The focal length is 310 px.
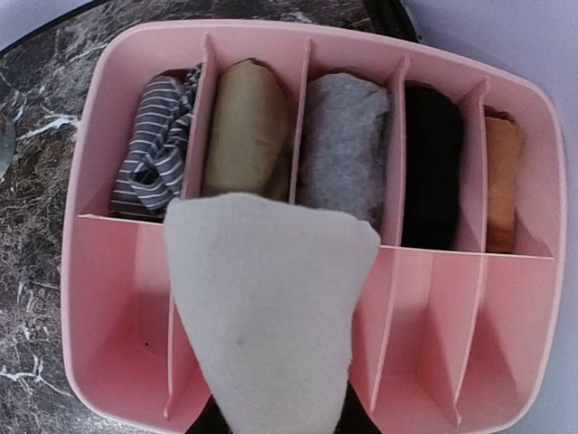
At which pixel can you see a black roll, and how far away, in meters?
(433, 163), 0.173 meters

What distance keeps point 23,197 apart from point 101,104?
167 millimetres

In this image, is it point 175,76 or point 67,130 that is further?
point 67,130

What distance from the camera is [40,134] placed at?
0.756 ft

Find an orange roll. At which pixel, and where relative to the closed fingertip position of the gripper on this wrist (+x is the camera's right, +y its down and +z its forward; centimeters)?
(501, 176), offset (15.4, -8.0, 8.4)

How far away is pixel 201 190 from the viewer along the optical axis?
0.18m

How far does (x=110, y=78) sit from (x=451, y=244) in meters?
0.24

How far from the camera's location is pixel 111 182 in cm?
17.4

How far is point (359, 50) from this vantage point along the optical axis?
15.9 cm

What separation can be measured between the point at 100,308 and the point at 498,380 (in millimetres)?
282

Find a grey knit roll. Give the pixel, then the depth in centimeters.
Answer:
(343,136), 16.9 centimeters

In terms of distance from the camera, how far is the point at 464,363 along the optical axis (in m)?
0.16

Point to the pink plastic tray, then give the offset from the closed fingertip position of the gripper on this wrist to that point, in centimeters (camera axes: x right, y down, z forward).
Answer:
(118, 299), offset (-11.5, 0.7, 10.1)

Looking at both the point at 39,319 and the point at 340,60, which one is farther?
the point at 39,319

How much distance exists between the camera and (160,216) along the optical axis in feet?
0.54

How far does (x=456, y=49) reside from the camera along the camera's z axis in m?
0.24

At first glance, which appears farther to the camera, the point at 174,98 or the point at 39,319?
the point at 39,319

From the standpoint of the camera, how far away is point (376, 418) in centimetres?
16.1

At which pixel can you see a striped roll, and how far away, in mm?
(149, 154), 161 mm

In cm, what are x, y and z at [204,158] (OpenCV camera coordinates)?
(-4.5, -3.4, 17.7)

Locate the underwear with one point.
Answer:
(272, 308)

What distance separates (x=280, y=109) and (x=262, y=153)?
3.3cm

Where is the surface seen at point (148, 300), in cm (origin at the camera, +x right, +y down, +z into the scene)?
(-10.2, 6.5, 21.9)
